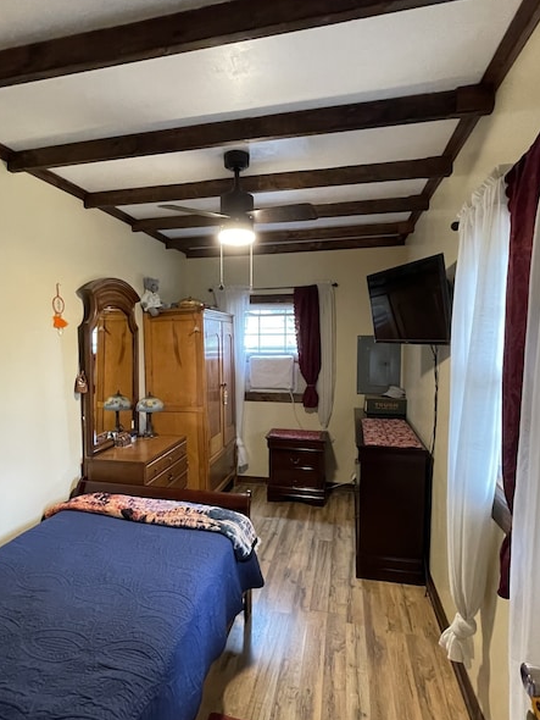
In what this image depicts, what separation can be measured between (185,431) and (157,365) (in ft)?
2.07

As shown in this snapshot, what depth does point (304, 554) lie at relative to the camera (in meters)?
3.13

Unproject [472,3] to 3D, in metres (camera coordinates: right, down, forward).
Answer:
(0.58, -1.04, 1.28)

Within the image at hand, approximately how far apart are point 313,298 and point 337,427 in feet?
4.49

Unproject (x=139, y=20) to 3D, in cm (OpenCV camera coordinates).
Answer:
(-40, -104, 126)

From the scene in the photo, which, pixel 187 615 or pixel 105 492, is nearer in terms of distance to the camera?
pixel 187 615

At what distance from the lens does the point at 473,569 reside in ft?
5.28

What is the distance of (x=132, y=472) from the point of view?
2.69m

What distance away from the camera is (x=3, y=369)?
207cm

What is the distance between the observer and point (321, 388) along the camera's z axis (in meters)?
4.38

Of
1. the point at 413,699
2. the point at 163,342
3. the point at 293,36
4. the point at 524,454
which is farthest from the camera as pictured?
the point at 163,342

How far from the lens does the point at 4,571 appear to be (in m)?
1.69

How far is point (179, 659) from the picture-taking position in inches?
52.9

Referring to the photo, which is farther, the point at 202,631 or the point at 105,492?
the point at 105,492

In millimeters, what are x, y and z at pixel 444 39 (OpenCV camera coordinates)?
(564, -1049, 1429)

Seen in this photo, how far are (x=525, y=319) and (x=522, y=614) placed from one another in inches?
30.5

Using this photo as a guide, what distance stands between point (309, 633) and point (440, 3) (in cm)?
271

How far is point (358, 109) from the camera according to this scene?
181 cm

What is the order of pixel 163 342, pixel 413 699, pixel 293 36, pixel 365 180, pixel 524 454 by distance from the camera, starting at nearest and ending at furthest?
pixel 524 454
pixel 293 36
pixel 413 699
pixel 365 180
pixel 163 342

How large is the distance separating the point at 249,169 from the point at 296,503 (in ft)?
9.93

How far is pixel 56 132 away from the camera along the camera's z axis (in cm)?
195

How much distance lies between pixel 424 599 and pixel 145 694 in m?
2.07
